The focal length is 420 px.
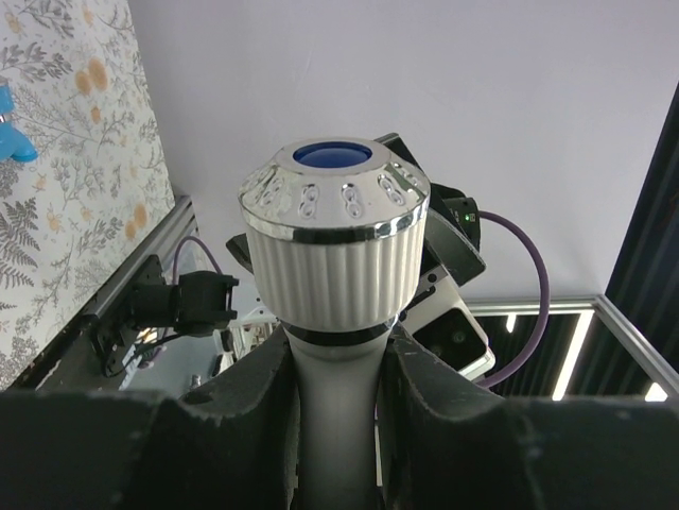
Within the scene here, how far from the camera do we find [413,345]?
0.358ft

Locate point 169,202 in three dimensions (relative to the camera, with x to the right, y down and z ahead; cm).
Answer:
(-31.8, -9.7, 74.5)

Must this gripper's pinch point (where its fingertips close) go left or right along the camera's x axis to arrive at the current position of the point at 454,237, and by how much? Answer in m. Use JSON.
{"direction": "right", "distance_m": 0.065}

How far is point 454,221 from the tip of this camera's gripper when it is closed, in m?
0.137

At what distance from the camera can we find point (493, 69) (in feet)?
2.381

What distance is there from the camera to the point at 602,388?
304.8 centimetres

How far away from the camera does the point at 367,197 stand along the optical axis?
7.1 cm

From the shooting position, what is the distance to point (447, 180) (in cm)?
83.4

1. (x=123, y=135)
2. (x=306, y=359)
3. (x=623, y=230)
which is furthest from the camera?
(x=623, y=230)

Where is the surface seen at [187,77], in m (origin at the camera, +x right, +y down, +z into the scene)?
(-0.278, -0.313, 0.721)

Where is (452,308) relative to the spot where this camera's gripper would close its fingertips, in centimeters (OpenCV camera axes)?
(7.1, 1.4, 11.9)

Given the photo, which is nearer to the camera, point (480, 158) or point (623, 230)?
point (480, 158)

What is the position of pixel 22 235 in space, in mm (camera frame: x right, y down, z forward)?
(-316, -20, 401)

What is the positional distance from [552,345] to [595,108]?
3069 mm

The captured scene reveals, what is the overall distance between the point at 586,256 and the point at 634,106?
12.87 inches

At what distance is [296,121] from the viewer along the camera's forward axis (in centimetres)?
76.9

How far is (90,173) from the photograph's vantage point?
0.514m

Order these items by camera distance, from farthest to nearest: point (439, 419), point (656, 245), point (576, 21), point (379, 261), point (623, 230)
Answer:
point (656, 245) > point (623, 230) > point (576, 21) > point (379, 261) > point (439, 419)

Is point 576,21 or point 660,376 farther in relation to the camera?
point 660,376

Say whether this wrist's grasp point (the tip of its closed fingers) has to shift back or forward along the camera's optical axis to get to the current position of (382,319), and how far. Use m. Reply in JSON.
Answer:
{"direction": "back", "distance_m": 0.060}

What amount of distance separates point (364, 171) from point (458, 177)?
2.634ft

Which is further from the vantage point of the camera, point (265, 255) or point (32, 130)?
point (32, 130)

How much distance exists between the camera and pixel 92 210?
517 millimetres

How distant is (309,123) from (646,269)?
100.90 inches

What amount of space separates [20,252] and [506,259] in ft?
2.835

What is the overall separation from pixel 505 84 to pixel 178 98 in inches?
23.05

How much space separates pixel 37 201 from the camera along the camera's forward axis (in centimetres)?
42.2
